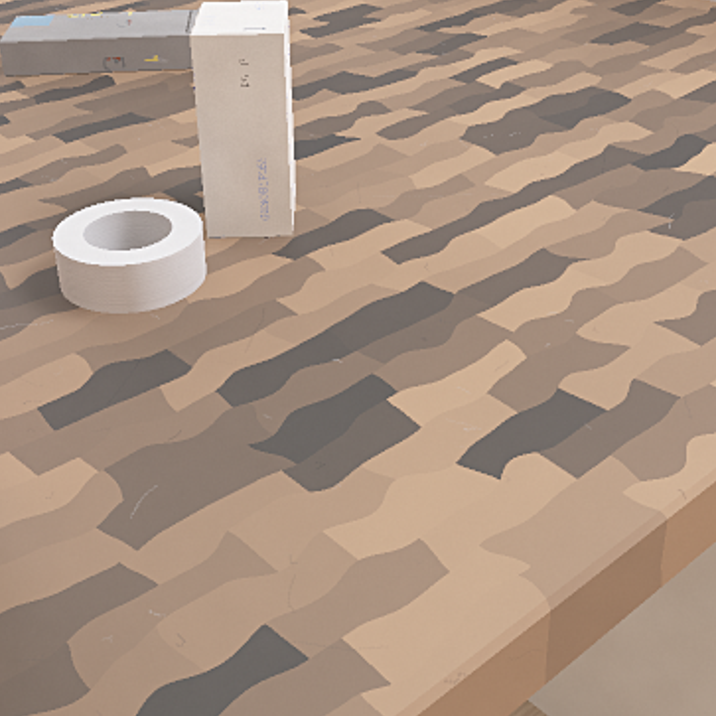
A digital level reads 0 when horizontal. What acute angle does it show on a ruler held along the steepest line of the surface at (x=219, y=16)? about 0 degrees
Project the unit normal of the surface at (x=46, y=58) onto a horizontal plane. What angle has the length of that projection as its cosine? about 0 degrees
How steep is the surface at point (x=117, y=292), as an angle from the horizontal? about 90 degrees
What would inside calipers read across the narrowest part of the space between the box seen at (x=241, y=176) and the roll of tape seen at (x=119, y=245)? about 0.011 m
